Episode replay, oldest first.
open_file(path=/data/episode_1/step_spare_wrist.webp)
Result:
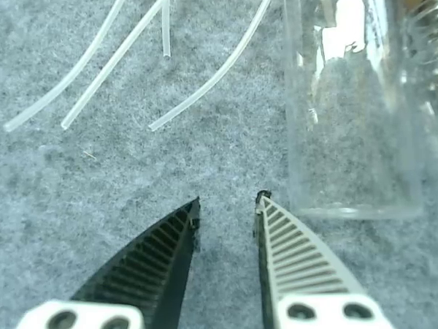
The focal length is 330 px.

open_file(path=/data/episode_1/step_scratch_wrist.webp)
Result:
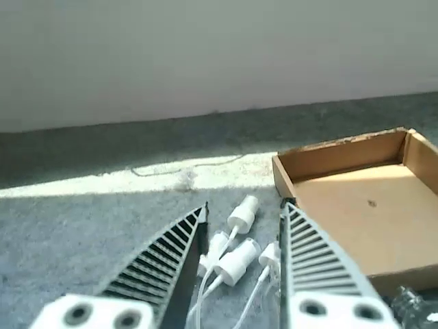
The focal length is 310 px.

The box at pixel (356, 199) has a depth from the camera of 313 mm.
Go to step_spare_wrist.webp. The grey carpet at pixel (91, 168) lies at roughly 140 mm from the camera.
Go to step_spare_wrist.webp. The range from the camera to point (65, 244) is 138 mm.
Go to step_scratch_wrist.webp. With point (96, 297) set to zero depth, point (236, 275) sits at 167 mm.
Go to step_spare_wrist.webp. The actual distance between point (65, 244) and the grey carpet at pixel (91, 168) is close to 33 mm.
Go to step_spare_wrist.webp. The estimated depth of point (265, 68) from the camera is 140 mm.
